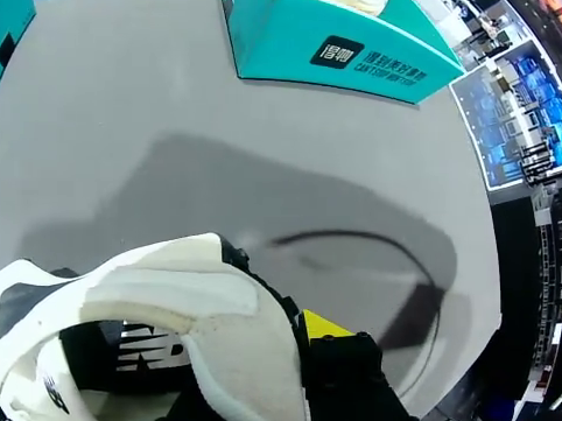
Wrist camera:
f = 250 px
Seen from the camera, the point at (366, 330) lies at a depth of 0.274 meters.
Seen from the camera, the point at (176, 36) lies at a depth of 0.262 meters.
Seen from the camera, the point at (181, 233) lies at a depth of 0.222 meters.
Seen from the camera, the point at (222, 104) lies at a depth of 0.267 meters.
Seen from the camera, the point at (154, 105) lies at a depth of 0.236 meters.
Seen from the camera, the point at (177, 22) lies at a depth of 0.267 meters.
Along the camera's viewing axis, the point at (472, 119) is 2.483 meters out.
